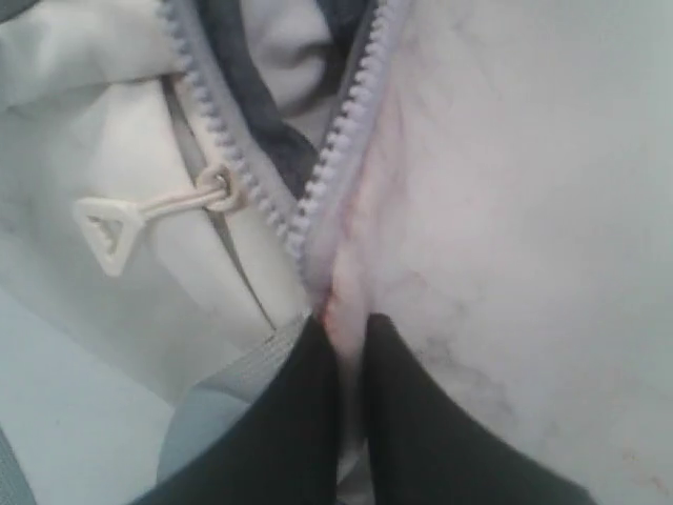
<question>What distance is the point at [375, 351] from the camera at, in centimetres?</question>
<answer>The depth is 9.8 centimetres.</answer>
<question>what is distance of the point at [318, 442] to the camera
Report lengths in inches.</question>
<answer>Close to 2.8 inches.</answer>
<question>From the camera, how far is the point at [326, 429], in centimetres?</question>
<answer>Roughly 7.4 centimetres from the viewpoint.</answer>
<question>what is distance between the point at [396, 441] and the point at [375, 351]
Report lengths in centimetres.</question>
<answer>About 2.5 centimetres.</answer>
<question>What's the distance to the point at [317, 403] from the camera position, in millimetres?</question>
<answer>The point at [317, 403] sits about 85 millimetres away.</answer>
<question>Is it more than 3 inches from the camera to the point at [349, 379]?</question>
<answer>Yes.</answer>
